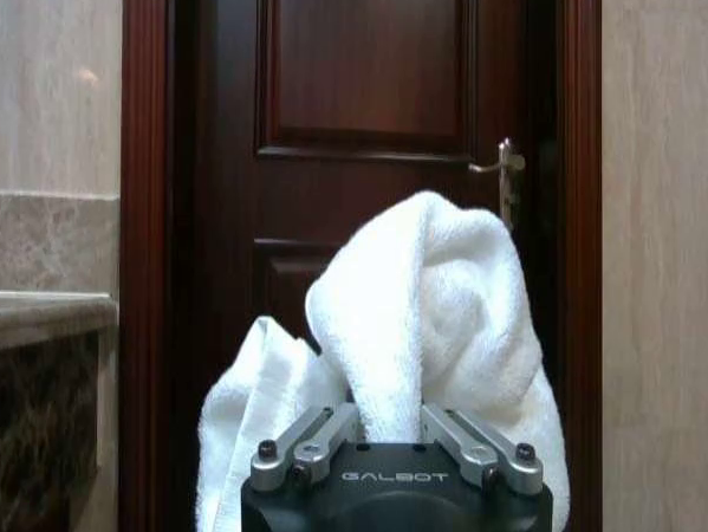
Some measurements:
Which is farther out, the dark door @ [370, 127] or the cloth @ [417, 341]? The dark door.
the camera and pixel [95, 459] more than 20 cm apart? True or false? True.
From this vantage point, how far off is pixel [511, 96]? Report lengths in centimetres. 81.1 cm.
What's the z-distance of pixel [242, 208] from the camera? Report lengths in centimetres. 75.5 cm.
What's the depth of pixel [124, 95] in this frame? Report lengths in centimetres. 62.4 cm.
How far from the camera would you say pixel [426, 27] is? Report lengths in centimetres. 80.2 cm.
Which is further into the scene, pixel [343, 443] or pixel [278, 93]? Pixel [278, 93].
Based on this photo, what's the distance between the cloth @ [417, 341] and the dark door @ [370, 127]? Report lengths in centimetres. 64.7 cm.
